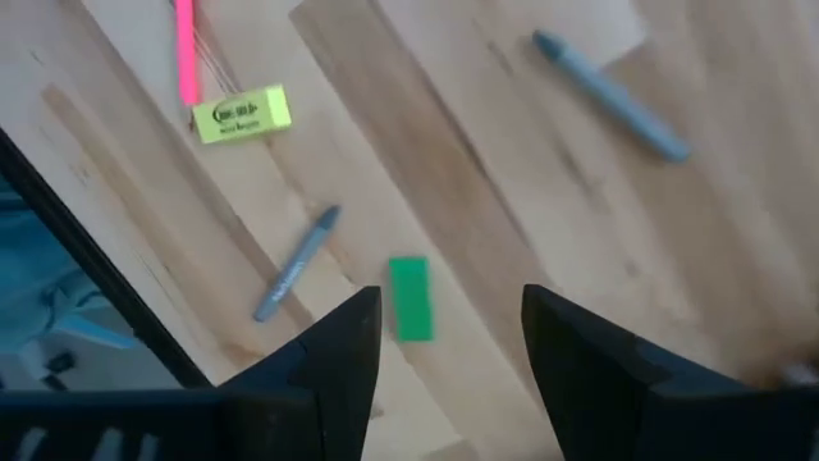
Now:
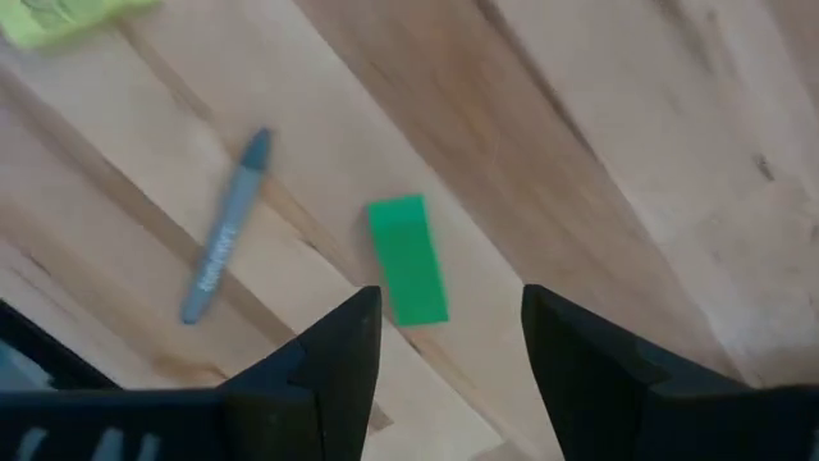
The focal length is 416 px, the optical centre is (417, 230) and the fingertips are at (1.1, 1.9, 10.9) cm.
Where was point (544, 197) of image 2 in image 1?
[500, 269]
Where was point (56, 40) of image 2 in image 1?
[226, 141]
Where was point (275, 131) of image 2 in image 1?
[341, 207]
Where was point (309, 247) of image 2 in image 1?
[348, 281]
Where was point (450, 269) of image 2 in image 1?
[437, 306]
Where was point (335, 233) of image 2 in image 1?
[367, 274]
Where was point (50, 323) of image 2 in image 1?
[161, 310]
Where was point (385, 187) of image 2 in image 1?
[403, 249]
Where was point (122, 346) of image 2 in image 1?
[205, 332]
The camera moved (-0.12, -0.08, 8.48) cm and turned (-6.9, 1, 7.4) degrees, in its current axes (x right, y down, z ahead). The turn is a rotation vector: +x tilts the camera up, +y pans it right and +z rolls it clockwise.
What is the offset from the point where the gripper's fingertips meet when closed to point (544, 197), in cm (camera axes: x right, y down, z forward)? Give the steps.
Same point in image 1: (500, 269)
Lens distortion: small
Corrected for the turn = (500, 269) rotated by (6.9, -1, -7.4) degrees = (493, 208)
Shift in x = 493 − 544 = -51 px
Pixels from centre = 493 − 417 = 76 px
Depth = (focal length × move right − pixels from centre × move ahead) ÷ shift = (416 × (-0.12) − 76 × 8.48) ÷ (-51) = (-49.92 − 644.48) ÷ (-51) = -694.4 ÷ (-51) = 13.6 cm
Right of the camera = (x − centre x) × depth ÷ focal length = (544 − 417) × 13.6 ÷ 416 = 4.2 cm
Down from the camera = (y − centre y) × depth ÷ focal length = (197 − 230) × 13.6 ÷ 416 = -1.1 cm
From the fingertips = (right, down, depth) − fingertips = (4.2, -1.1, 13.6) − (1.1, 1.9, 10.9) = (3.1, -3.0, 2.7) cm
Between the fingers? no
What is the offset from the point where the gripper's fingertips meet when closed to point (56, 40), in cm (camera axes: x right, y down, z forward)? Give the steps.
Same point in image 1: (226, 141)
Lens distortion: small
Corrected for the turn = (226, 141) rotated by (6.9, -1, -7.4) degrees = (198, 113)
Shift in x = 198 − 56 = 142 px
Pixels from centre = 198 − 417 = -219 px
Depth = (focal length × move right − pixels from centre × move ahead) ÷ shift = (416 × (-0.12) − (-219) × 8.48) ÷ 142 = (-49.92 − (-1857.12)) ÷ 142 = 1807.2 ÷ 142 = 12.7 cm
Right of the camera ≈ -11.2 cm
Down from the camera ≈ -5.9 cm
From the fingertips = (right, down, depth) − fingertips = (-11.2, -5.9, 12.7) − (1.1, 1.9, 10.9) = (-12.3, -7.8, 1.8) cm
Between the fingers? no
